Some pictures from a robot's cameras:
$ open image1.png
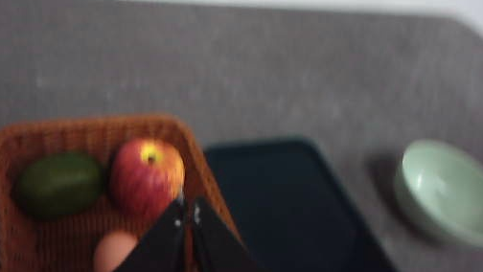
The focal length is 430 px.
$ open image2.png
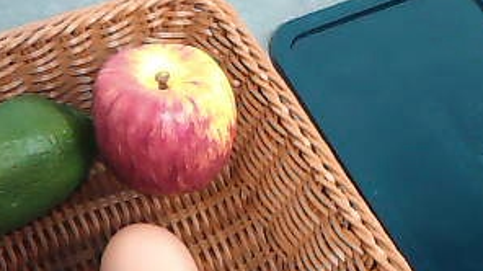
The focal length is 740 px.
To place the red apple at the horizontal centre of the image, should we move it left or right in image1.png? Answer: right
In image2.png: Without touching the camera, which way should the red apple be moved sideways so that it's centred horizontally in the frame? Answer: right
